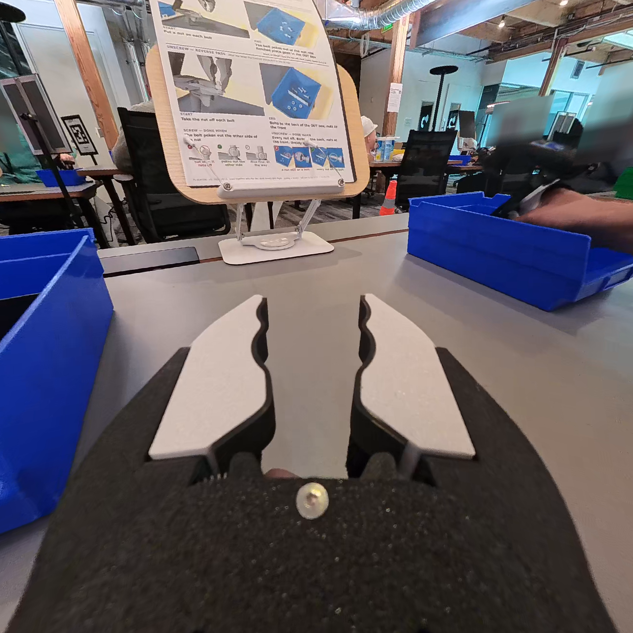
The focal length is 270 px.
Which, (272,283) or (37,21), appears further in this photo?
(37,21)

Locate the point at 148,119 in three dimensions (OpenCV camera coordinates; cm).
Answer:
(-84.9, -99.4, 134.3)

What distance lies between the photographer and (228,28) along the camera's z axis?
0.421 metres

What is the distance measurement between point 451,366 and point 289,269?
412 mm

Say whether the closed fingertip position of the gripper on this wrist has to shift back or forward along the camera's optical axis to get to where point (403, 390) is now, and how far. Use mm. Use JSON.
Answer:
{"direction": "back", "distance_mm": 67}

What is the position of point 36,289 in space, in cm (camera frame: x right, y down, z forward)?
(-32.7, -3.1, 31.0)

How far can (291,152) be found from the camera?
1.466ft

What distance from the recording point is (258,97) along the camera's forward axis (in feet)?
1.405

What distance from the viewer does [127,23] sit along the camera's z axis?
12.836ft

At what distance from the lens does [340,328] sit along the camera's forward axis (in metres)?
0.319

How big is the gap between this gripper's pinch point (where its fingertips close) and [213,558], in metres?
0.113

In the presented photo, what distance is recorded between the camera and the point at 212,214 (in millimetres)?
1743

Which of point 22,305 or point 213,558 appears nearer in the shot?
point 213,558

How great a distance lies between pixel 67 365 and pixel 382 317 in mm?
226

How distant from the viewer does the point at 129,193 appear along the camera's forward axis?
5.096ft

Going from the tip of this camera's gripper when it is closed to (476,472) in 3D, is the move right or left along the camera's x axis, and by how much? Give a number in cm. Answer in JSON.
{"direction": "right", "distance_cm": 3.6}

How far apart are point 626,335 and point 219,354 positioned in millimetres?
447

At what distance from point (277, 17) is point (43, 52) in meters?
6.037

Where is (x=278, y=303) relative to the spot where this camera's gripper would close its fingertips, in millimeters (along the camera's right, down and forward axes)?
(-52, -9, 227)

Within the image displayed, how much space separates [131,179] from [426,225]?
1.740 meters

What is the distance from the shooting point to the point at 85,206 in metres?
1.999

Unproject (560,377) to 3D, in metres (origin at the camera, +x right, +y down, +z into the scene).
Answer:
(0.229, 0.058, 0.250)

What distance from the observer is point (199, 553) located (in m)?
0.043

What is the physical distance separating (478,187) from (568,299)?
3.860m

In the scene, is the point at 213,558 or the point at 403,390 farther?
the point at 403,390

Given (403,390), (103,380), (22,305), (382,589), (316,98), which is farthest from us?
(316,98)

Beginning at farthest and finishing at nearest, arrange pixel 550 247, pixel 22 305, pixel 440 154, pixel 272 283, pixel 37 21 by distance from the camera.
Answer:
1. pixel 37 21
2. pixel 440 154
3. pixel 272 283
4. pixel 550 247
5. pixel 22 305
